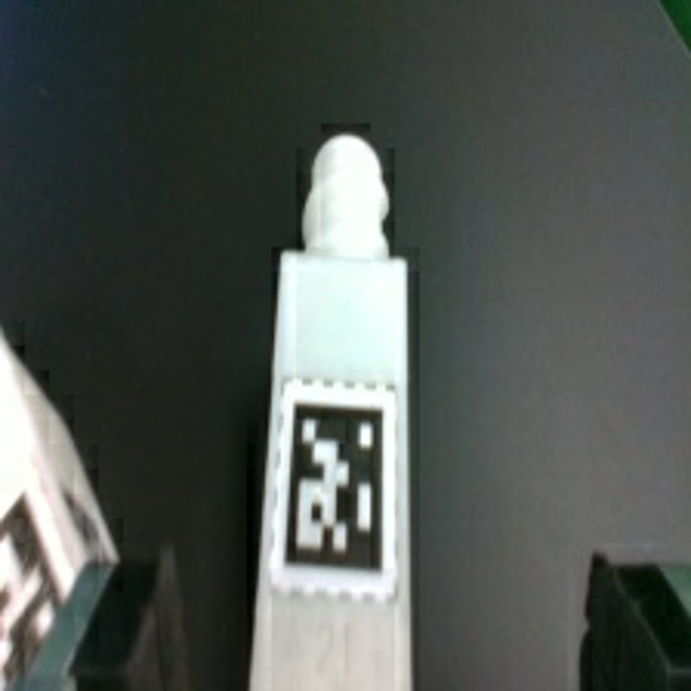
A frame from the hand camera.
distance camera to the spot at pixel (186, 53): 176 millimeters
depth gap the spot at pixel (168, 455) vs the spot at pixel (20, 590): 39 millimeters
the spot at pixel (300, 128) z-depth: 169 millimeters
